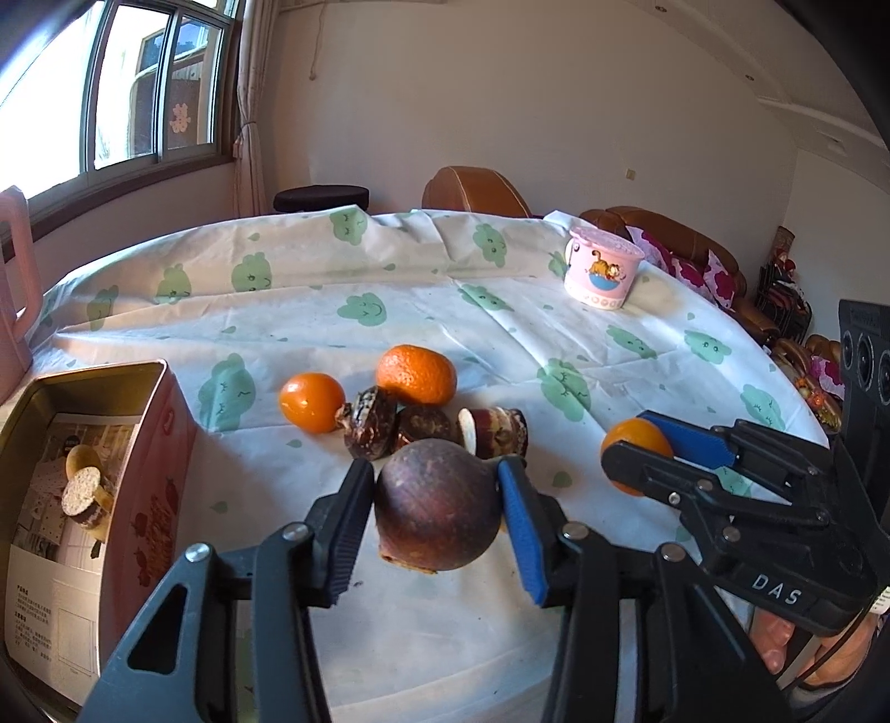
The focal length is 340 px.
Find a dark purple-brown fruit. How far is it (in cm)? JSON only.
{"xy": [437, 498], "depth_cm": 9.9}
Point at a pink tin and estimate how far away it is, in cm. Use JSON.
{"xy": [604, 262], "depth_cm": 35.0}
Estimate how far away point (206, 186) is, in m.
1.37
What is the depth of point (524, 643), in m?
0.11
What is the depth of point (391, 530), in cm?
10.1
